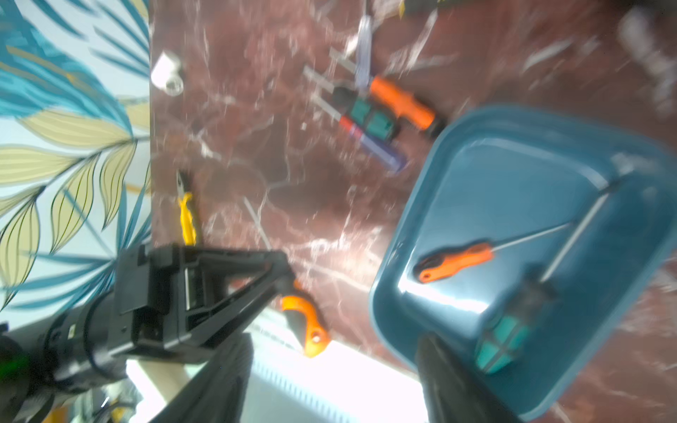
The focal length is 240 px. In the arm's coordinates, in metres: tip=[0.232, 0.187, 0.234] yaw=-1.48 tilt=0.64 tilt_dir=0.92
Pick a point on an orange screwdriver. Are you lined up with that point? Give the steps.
Orange screwdriver: pixel (440, 266)
Where the gripper would land, going straight down: (421, 245)
Gap right in the image ≈ 0.024 m
Gap up in the image ≈ -0.016 m
Image right, in the arm's axes = (cos(yaw), sin(yaw)) = (cos(-1.48), sin(-1.48)) = (0.091, -0.996)
Image up, in the arm's axes = (-sin(yaw), cos(yaw)) = (0.996, 0.091)
Move = gap right × image right + gap up × image up = 0.024 × (0.091, -0.996) + (-0.016) × (0.996, 0.091) = (-0.014, -0.025) m
Target = tip + move = (0.232, 0.187) + (-0.014, -0.025) = (0.218, 0.162) m
Distance to move = √((-0.014)² + (-0.025)²) = 0.029 m
Lined up (within 0.02 m)? 0.029 ≥ 0.02, so no
